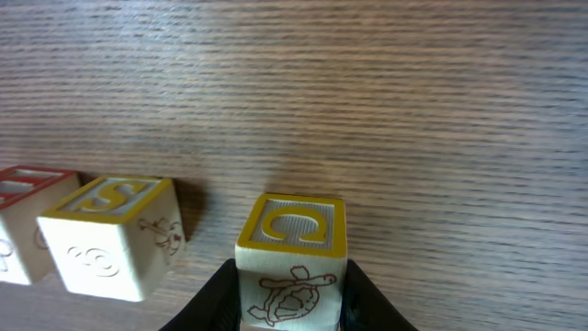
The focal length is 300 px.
Turn the picture a quarter turn counterclockwise: would the red-rimmed cube at (35, 187) be below or above the turtle cube at (290, 246)?
below
Taking error as where the robot ended minus where it should be, in image x increasing rightward: if it should be at the turtle cube at (290, 246) but ended at the red-rimmed cube at (35, 187), is the error negative or positive?
negative
If the image is covered over from the top downward, is the red-rimmed cube at (35, 187) hidden before the turtle cube at (290, 246)?
yes
Reading the picture downward from its upper edge, which comes last, the red-rimmed cube at (35, 187) or the turtle cube at (290, 246)?
the turtle cube
